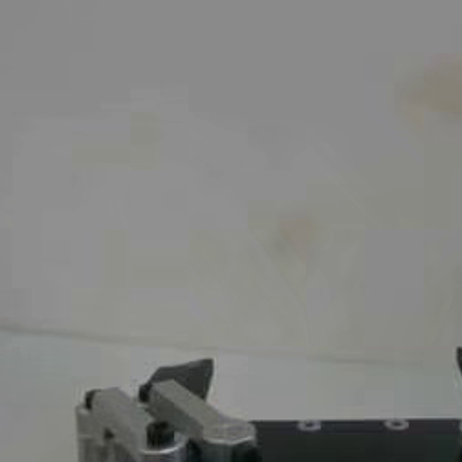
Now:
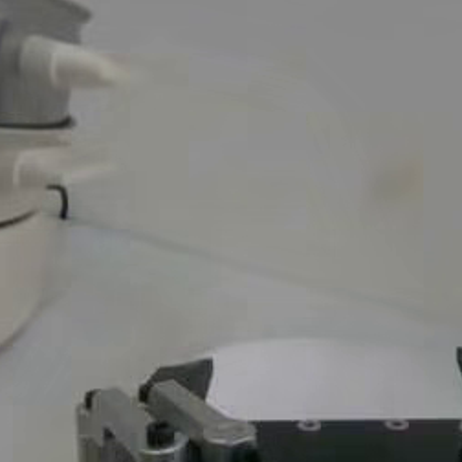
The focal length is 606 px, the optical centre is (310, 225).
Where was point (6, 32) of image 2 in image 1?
out of view
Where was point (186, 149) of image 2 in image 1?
[79, 237]
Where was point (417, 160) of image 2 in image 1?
[310, 211]
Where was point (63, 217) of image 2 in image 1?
out of view
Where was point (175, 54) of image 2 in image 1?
[53, 146]
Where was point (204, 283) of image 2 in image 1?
[110, 372]
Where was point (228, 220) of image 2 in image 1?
[134, 301]
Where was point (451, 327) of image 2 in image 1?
[373, 370]
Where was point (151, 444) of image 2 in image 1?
on the gripper
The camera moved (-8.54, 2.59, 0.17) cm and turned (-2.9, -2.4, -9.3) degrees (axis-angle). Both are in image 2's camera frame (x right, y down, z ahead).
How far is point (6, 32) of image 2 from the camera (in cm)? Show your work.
Same point in image 1: out of view, so can't triangulate
Estimated depth ≈ 30.3 cm
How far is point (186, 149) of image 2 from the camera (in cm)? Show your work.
Same point in image 1: (79, 237)
Lens distortion: small
Corrected for the turn = (79, 237) rotated by (2.9, 2.4, 9.3) degrees = (111, 172)
Parallax in x = 111 - 186 = -75 px
Pixels from centre = 111 - 310 = -199 px
Depth = (focal length · move right - pixels from centre · move ahead) / parallax = (606 · (-8.54) - (-199) · 0.17) / (-75) = (-5175.24 - (-33.83)) / (-75) = -5141.41 / (-75) = 68.6 cm
